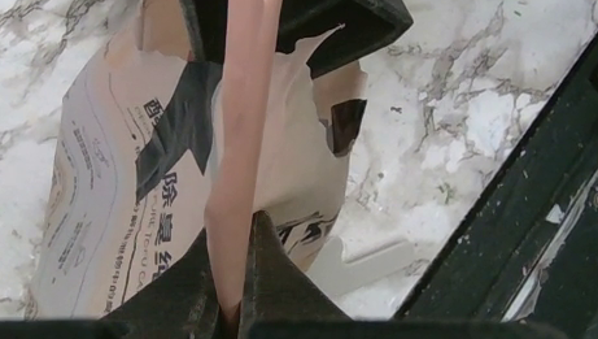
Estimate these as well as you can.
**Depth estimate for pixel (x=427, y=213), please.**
16.8 inches

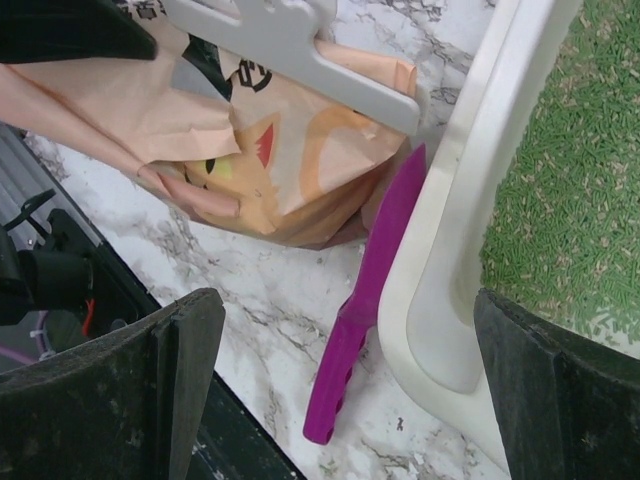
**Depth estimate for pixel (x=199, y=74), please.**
10.1 inches

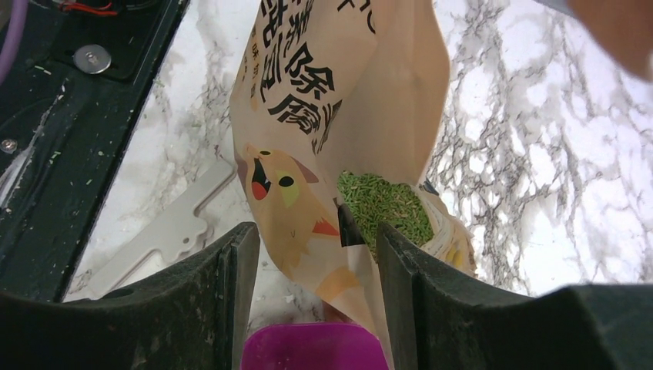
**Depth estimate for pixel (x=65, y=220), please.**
10.8 inches

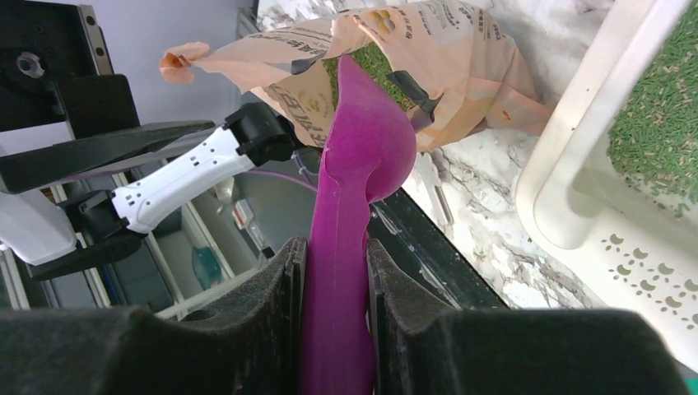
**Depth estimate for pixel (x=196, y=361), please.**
1.9 inches

